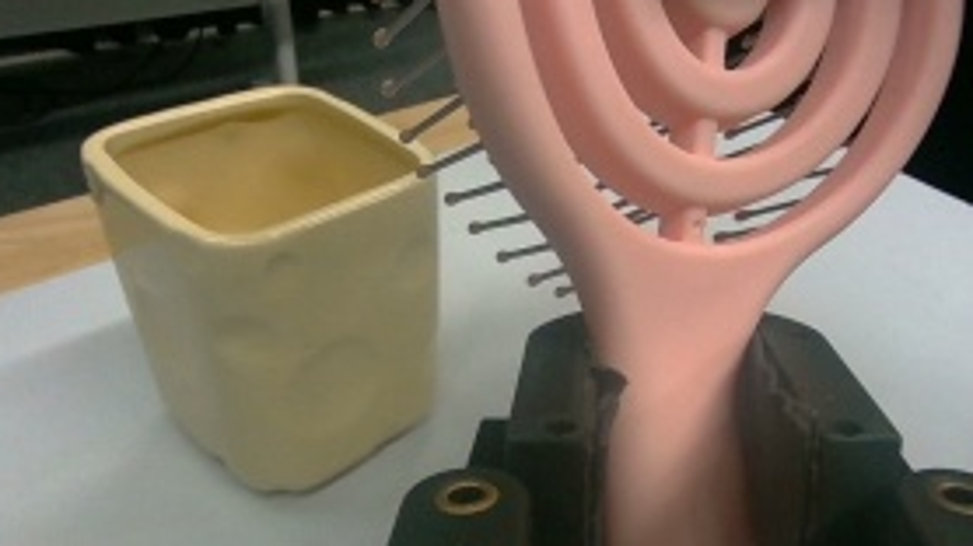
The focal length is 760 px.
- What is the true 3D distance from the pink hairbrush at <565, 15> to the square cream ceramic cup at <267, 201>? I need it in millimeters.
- 233 millimeters
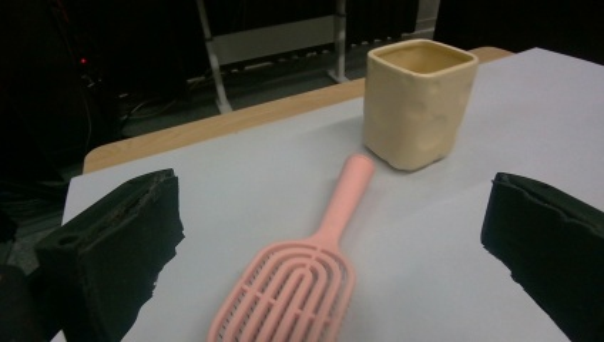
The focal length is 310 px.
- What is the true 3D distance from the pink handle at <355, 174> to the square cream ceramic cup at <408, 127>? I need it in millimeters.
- 68 millimeters
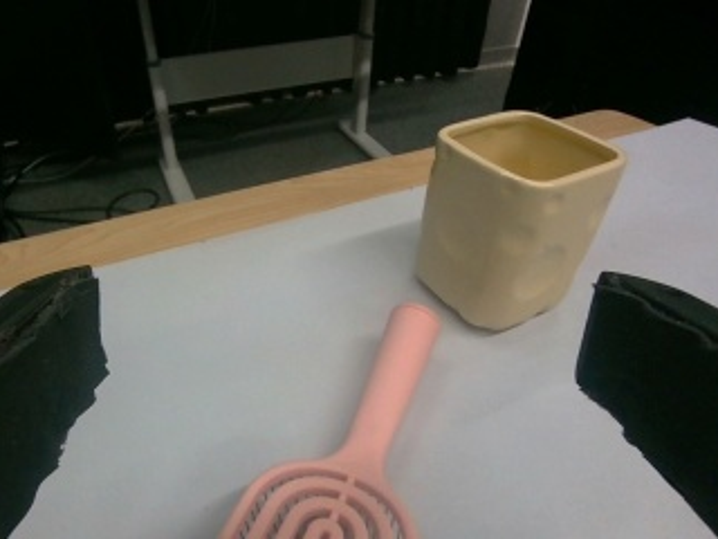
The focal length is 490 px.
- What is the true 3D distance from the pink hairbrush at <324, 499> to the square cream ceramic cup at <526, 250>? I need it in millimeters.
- 166 millimeters
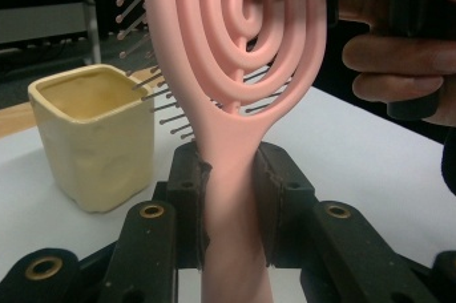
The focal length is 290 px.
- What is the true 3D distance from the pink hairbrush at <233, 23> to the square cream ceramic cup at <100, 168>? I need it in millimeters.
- 181 millimeters
